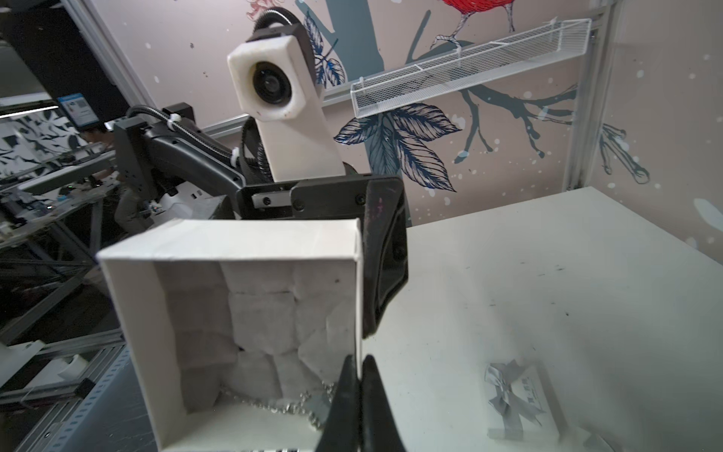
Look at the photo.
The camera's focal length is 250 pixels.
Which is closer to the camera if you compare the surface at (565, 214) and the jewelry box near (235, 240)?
The jewelry box near (235, 240)
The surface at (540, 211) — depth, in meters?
About 0.63 m
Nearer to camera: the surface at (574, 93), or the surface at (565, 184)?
The surface at (574, 93)
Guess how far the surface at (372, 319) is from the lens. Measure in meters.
About 0.10 m
